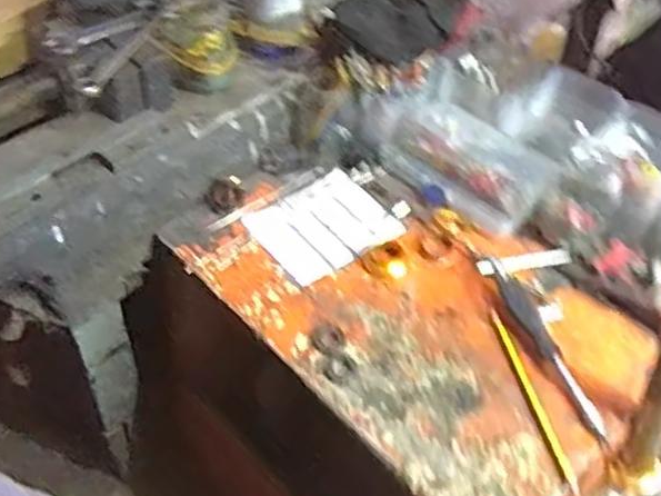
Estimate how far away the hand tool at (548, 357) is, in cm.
67.6
